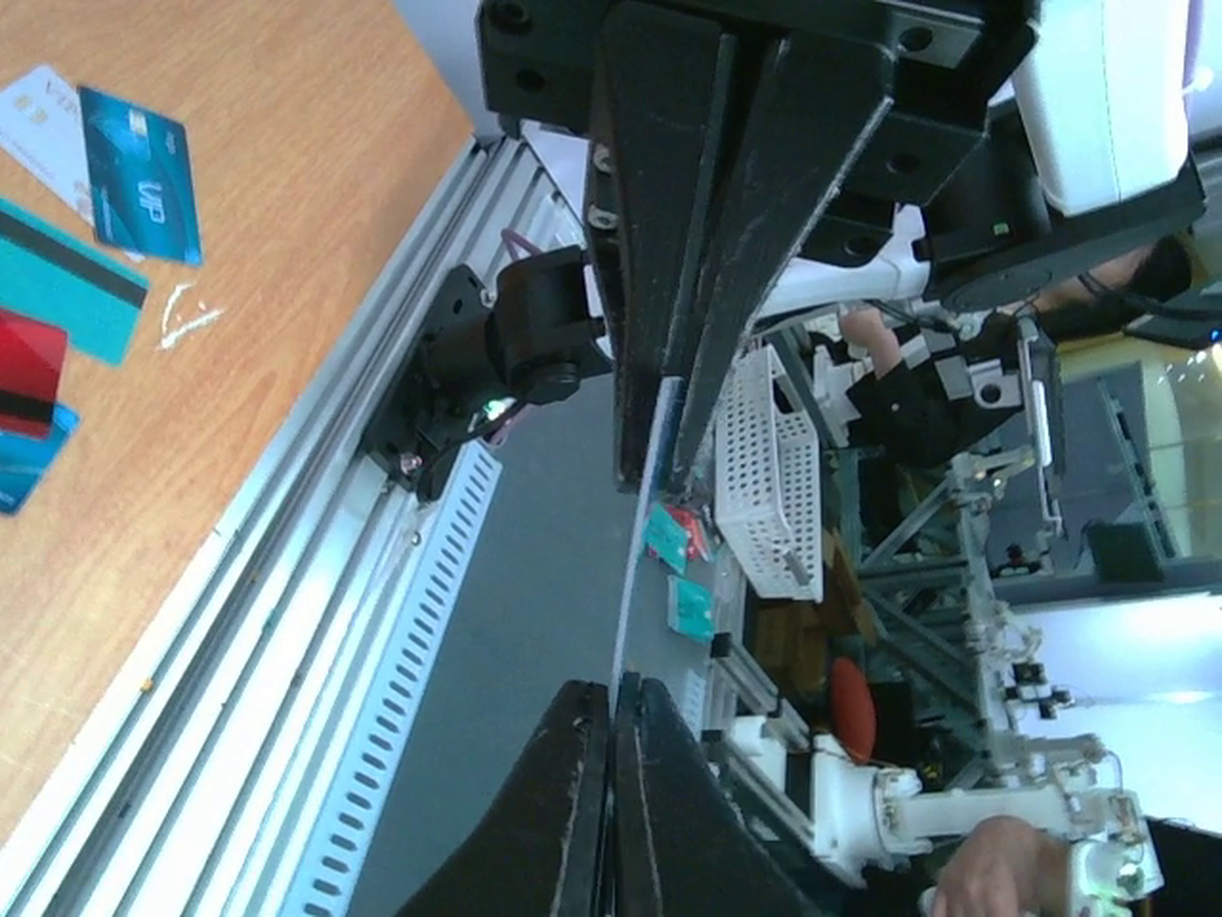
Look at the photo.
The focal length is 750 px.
Query: 0.03 m wide hole, the blue card located at <138, 153> pass or not
Result: No
